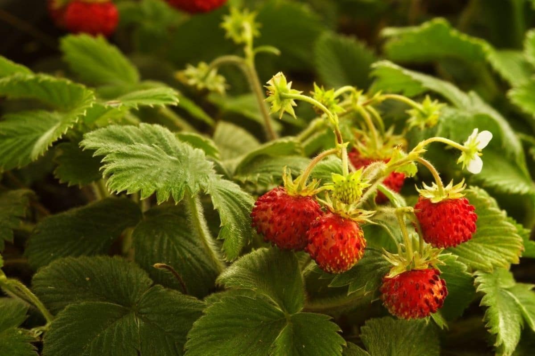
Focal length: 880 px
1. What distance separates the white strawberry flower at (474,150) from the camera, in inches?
roughly 6.4 inches
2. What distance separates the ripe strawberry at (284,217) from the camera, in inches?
roughly 6.3 inches
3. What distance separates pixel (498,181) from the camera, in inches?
roughly 8.2 inches
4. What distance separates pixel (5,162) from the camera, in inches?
roughly 7.5 inches
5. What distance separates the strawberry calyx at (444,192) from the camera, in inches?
roughly 6.3 inches
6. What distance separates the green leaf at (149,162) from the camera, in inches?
roughly 6.6 inches
